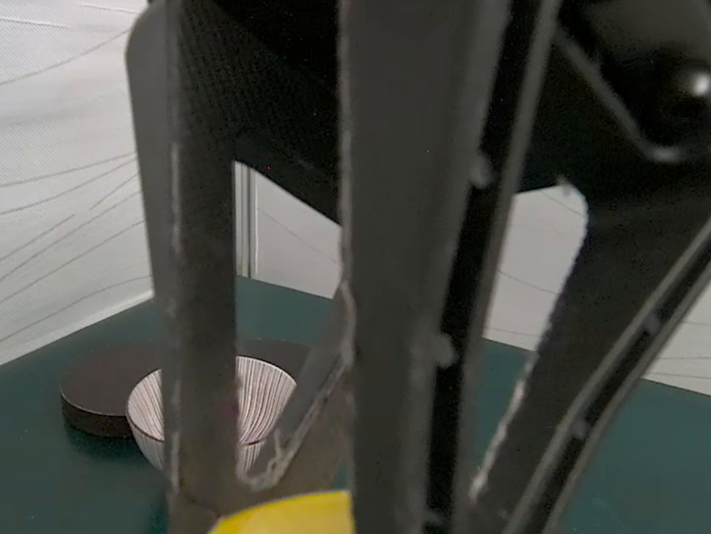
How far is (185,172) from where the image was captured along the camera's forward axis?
0.097m

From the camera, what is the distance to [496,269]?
0.064 meters

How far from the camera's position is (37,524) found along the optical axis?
36.8 centimetres

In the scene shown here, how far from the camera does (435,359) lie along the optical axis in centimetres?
6.3

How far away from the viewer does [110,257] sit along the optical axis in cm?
65.1

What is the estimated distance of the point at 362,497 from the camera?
0.063m

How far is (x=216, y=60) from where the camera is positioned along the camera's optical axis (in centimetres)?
10.3

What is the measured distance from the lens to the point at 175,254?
9.6cm

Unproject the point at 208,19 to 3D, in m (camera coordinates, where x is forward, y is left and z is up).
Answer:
(0.103, 0.023, 0.036)

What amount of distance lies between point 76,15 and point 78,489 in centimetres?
39.1

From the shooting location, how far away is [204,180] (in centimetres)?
9.9

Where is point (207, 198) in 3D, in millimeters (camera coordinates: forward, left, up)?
(99, 23, 10)

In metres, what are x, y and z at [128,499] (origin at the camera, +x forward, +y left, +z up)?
(0.394, 0.146, -0.140)
